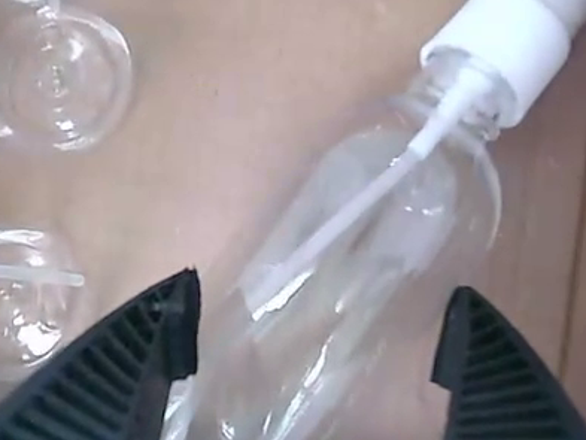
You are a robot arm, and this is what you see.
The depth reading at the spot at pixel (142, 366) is 0.11 m.
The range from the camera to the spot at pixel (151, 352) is 0.11 m.
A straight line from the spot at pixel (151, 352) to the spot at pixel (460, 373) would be 0.05 m long.
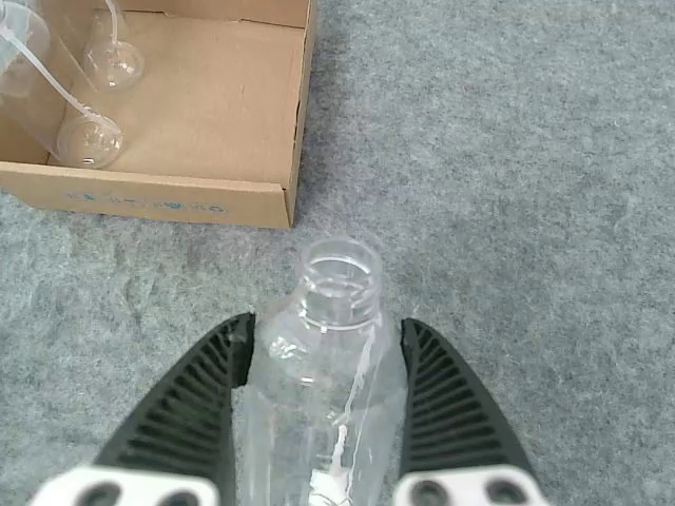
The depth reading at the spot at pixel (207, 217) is 0.27 m.
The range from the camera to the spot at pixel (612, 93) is 0.32 m.
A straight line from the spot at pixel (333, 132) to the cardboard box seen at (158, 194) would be 0.12 m long.
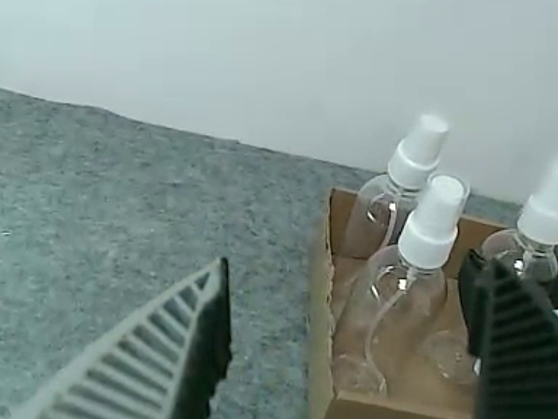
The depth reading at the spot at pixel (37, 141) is 0.47 m.
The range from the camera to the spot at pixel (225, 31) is 0.47 m.
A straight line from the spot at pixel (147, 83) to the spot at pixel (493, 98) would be 0.27 m long.
